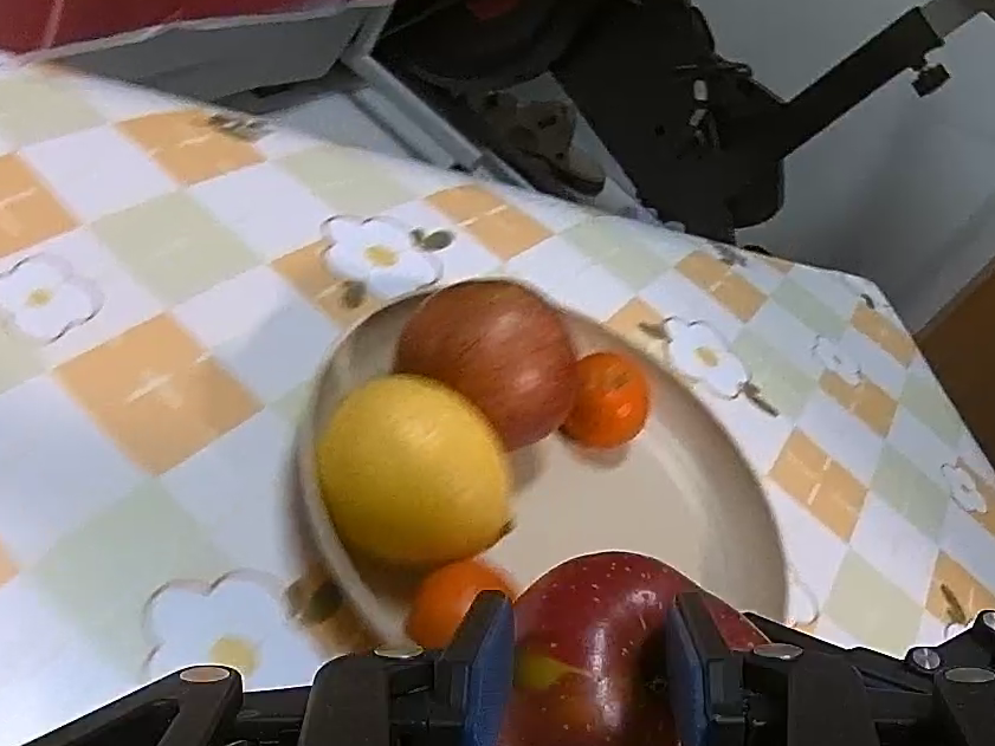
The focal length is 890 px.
In this shot, the vertical image direction of the red apple with respect to the beige plate at <680, 500> is down.
With the lemon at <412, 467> as the reference, the red apple lies to the right in the picture.
the location of the lemon at <412, 467> relative to the beige plate at <680, 500>, in camera left/right, up/down, forward/back: 90 mm left, 22 mm up and 120 mm back
the red apple is the destination; in depth from the camera, the beige plate at <680, 500> goes closer
